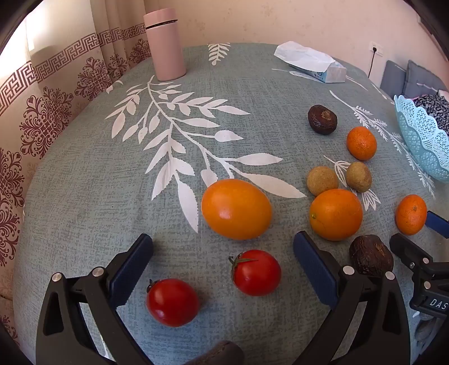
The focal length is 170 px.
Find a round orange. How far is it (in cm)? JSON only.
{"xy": [236, 209], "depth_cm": 9.2}
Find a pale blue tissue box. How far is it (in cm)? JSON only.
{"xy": [336, 72], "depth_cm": 25.1}
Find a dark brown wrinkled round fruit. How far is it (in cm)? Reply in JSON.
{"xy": [322, 119], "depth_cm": 16.2}
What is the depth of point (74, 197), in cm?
13.0
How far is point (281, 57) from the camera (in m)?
0.276
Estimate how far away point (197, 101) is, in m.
0.221
